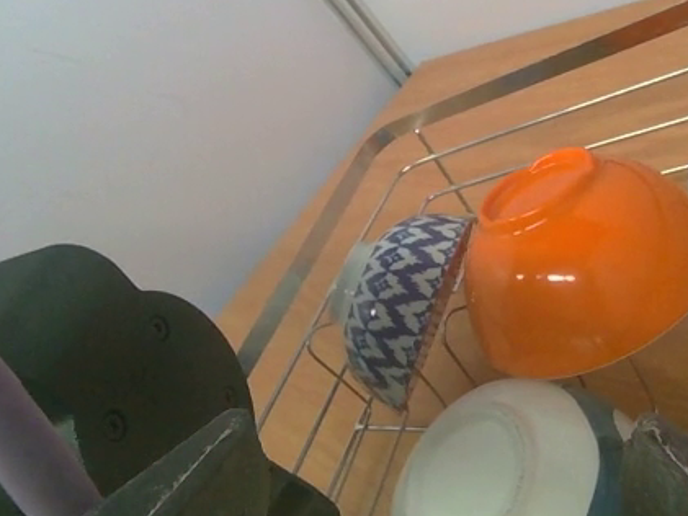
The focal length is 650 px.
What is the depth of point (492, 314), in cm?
27.3
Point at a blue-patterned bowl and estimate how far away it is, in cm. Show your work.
Pixel: (404, 299)
Opposite edges: (356, 379), (423, 216)
Span in the image = √((423 − 356)² + (379 − 216)²) = 176 px
Physical span ≈ 9.0 cm
Distance from the camera = focal length × physical span / span in the image = 650 × 9.0 / 176 = 33.2 cm
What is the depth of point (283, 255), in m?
0.71
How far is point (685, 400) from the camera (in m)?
0.30
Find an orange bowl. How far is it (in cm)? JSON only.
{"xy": [584, 265], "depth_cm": 24.3}
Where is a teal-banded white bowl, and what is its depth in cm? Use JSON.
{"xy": [494, 503], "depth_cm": 21.2}
